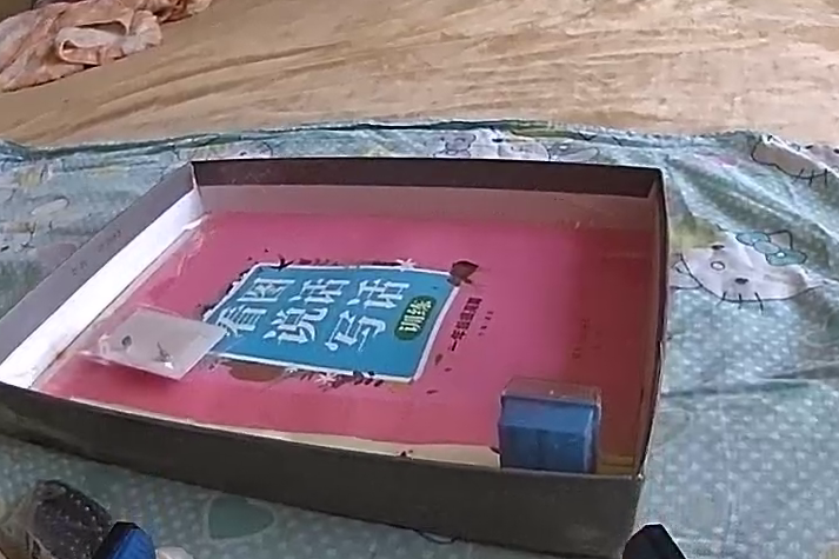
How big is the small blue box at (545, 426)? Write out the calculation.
Real size ≈ 3.1 cm
Edges: (499, 423), (599, 430)
Apparent size = √((599 - 499)² + (430 - 423)²) = 100 px
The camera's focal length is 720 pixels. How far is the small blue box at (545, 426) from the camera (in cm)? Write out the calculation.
Depth = focal length × real size / apparent size = 720 × 3.1 / 100 = 22.3 cm
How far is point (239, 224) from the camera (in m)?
0.454
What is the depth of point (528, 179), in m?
0.393
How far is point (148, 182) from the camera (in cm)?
53.0
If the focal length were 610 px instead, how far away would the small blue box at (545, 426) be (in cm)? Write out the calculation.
Depth = focal length × real size / apparent size = 610 × 3.1 / 100 = 18.9 cm
